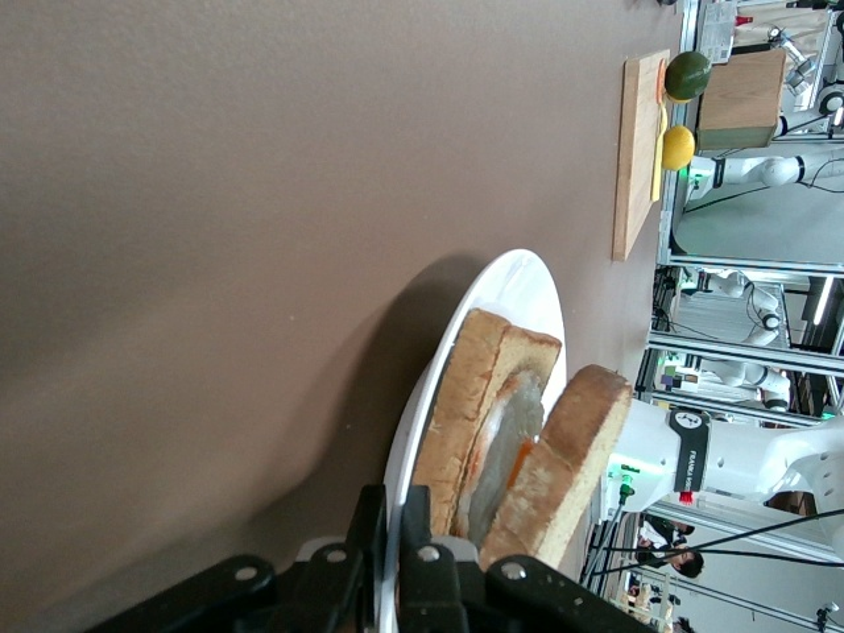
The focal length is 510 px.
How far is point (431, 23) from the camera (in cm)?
19.0
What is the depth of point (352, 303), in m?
0.170
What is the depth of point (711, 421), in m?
0.762
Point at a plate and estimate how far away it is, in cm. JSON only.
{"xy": [514, 289], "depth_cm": 23.4}
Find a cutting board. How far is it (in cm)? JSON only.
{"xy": [640, 108], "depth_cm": 60.7}
